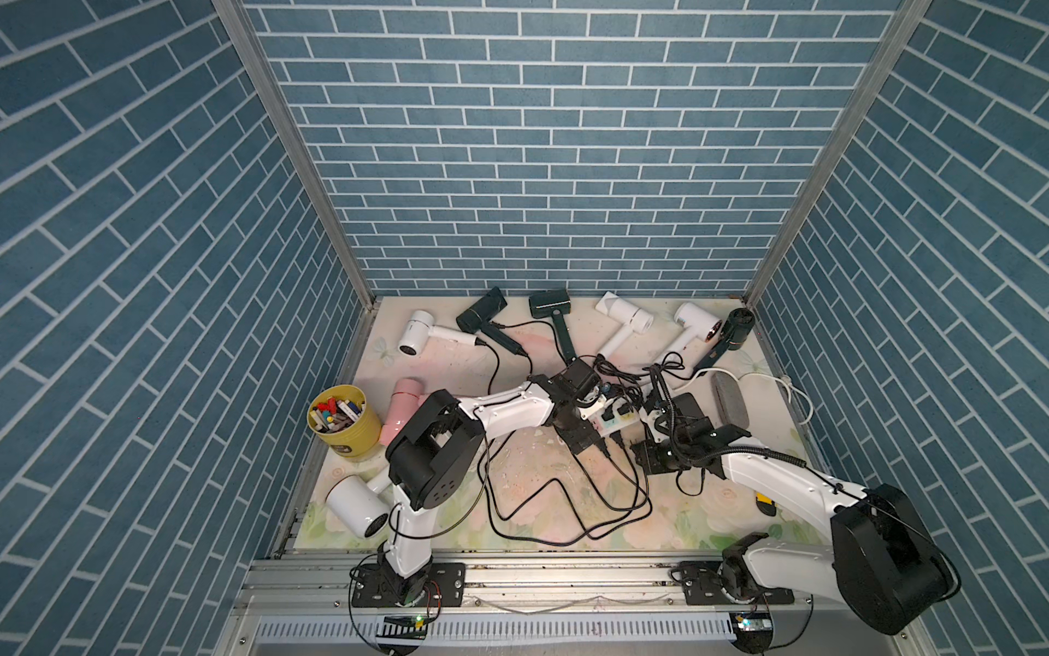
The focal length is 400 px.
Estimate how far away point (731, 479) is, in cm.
61.1
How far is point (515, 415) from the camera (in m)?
0.593
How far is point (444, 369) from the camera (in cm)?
107.4
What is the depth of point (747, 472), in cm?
57.7
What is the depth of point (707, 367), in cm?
105.0
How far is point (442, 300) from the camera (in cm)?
125.5
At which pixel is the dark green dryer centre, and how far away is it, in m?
(555, 303), 1.141 m
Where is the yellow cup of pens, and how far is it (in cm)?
(342, 416), 87.6 cm
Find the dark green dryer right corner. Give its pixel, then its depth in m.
(734, 333), 1.068 m
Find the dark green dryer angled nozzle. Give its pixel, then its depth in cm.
(477, 317), 111.5 cm
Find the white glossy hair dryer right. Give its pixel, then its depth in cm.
(695, 321), 112.5 cm
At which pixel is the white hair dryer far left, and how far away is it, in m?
(421, 326), 1.093 m
